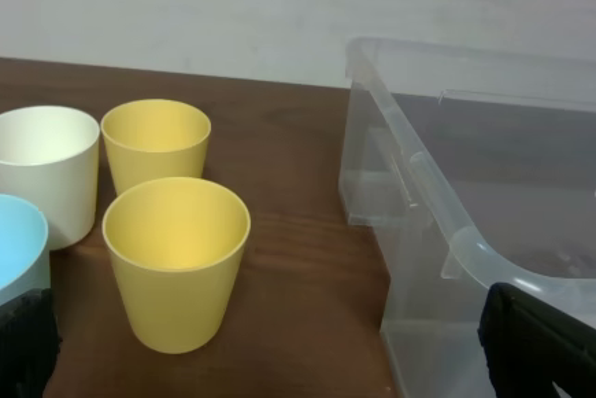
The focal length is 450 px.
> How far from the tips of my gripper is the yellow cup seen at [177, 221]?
7.3 inches.
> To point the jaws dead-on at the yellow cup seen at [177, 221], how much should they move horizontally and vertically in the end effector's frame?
2.0 inches to the left / 3.4 inches down.
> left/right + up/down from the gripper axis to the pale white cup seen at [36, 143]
6.5 inches to the left / 2.6 inches down.
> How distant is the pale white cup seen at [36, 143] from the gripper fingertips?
11.2 inches.
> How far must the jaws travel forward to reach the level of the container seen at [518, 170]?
12.7 inches.
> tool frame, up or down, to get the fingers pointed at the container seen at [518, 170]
Down.
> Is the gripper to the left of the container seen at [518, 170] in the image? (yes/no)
Yes.
